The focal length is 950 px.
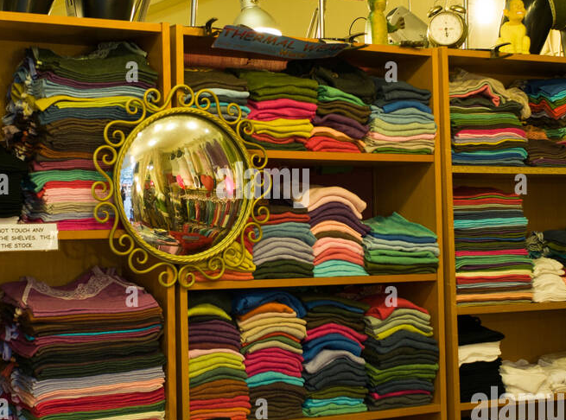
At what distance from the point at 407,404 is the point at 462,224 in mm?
667

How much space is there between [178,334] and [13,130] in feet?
2.58

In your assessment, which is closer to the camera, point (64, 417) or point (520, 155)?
point (64, 417)

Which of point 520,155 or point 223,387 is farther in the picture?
point 520,155

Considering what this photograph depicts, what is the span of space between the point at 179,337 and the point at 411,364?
2.76 ft

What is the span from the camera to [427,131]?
10.8ft

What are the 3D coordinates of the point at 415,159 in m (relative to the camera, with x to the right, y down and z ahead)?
(0.45, -0.17, 3.27)

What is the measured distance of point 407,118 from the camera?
129 inches

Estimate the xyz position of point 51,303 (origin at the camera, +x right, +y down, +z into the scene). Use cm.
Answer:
(-66, 27, 271)

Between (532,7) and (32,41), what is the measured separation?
1.86 m

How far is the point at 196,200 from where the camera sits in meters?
2.90

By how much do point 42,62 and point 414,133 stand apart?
1.28 metres

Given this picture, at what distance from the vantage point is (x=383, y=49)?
3.26 m

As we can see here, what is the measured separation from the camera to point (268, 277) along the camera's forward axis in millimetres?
3018

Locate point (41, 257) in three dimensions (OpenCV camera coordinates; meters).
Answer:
(-0.77, 0.15, 3.01)

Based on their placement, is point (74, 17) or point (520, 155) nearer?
point (74, 17)

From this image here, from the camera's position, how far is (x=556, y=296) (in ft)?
11.6

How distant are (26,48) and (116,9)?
1.04ft

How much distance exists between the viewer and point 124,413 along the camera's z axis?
9.01 ft

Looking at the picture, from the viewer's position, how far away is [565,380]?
11.6 feet

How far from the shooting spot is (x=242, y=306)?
3013 millimetres
